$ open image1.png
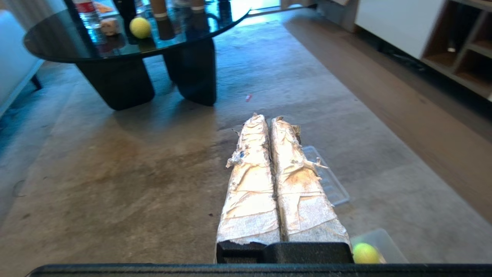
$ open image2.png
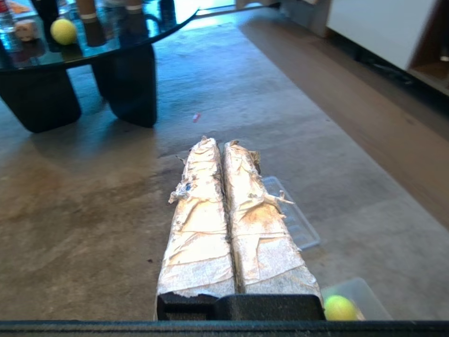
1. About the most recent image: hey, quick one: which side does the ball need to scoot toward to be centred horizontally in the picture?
Right.
